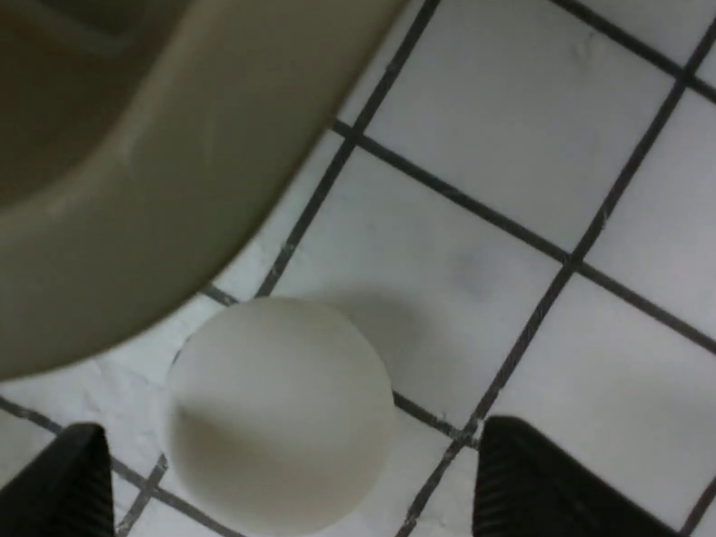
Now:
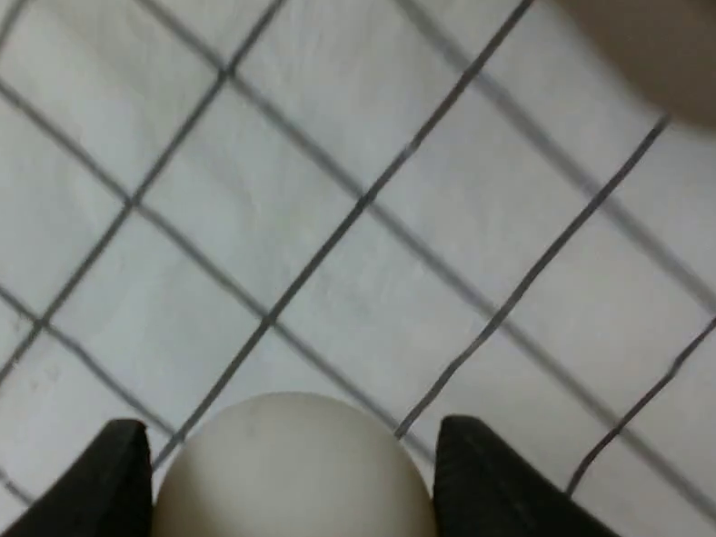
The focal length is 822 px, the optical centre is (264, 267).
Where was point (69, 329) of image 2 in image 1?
out of view
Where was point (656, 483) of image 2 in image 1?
out of view
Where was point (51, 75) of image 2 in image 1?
out of view
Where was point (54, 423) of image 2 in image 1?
out of view
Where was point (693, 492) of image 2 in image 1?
out of view
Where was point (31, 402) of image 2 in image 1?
out of view
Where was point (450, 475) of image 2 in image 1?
on the gripper
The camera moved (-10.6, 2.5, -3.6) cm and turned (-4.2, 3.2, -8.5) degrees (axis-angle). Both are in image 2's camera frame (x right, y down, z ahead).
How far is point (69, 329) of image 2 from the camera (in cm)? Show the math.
Same point in image 1: out of view, so can't triangulate
Estimated depth: about 20.3 cm
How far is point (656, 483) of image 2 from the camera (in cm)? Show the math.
Same point in image 1: out of view, so can't triangulate
Estimated depth: about 21.8 cm
